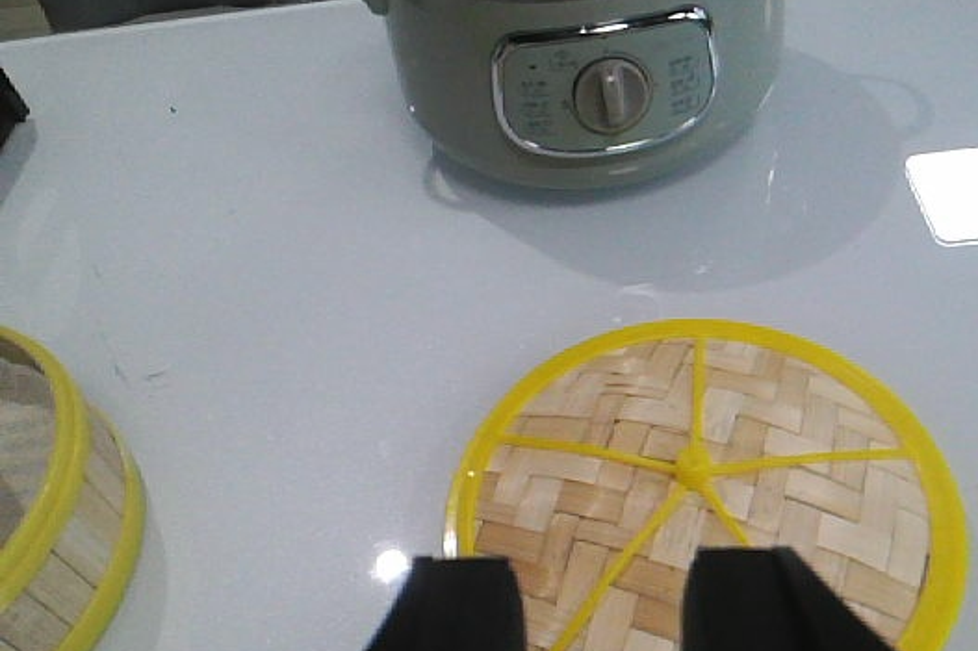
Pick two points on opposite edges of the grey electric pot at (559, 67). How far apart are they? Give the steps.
True span: about 22.3 cm
Edges: (398, 68), (776, 68)
Span in the image = 776 - 398 = 378 px
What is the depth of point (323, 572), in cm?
41.2
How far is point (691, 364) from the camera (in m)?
0.438
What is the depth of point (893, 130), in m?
0.579
